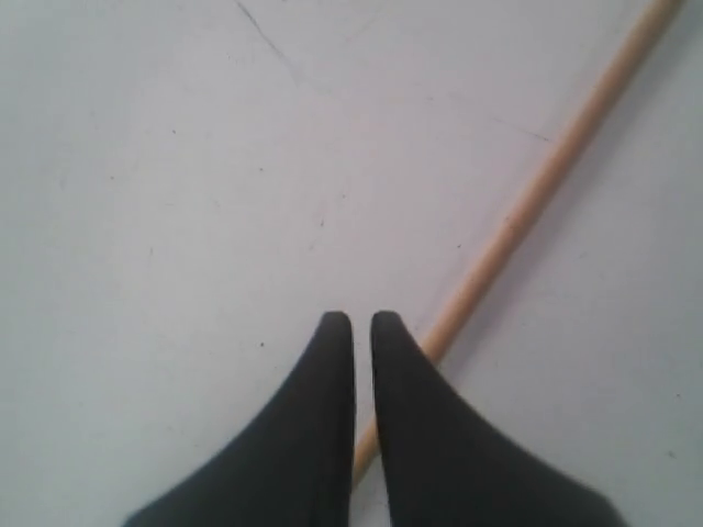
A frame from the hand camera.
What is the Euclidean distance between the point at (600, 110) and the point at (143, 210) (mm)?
Roughly 164mm
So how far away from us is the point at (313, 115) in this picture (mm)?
Roughly 190mm
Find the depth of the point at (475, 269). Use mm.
Roughly 182mm
